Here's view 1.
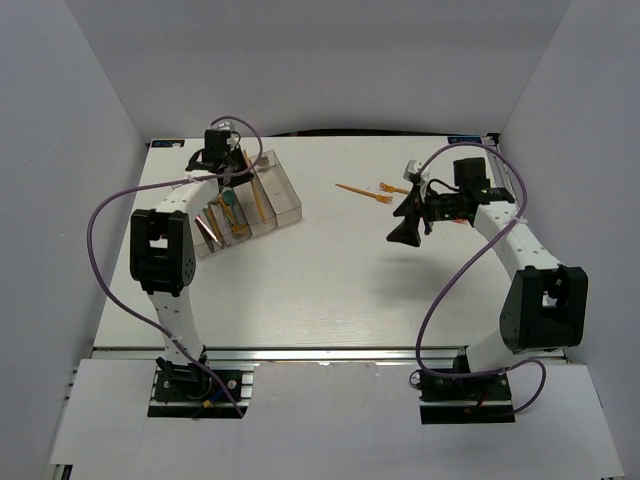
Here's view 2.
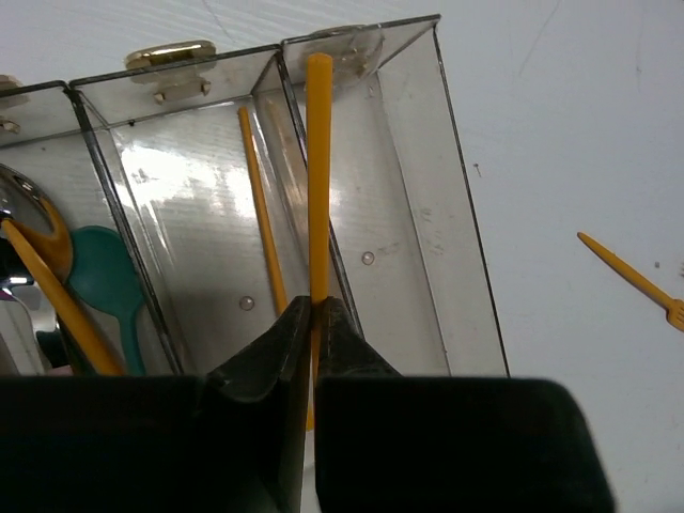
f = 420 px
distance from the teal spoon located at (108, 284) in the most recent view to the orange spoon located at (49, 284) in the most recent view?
About 24 millimetres
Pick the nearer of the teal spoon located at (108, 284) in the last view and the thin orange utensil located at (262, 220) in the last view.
The teal spoon
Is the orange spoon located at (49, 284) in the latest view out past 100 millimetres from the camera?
Yes
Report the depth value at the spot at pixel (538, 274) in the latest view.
About 311 millimetres
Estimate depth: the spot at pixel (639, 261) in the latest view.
About 347 millimetres
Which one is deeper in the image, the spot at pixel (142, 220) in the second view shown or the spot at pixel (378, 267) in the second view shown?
The spot at pixel (378, 267) in the second view shown
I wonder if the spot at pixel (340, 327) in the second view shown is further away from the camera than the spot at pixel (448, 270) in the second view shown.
No
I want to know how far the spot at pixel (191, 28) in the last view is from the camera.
About 216 millimetres
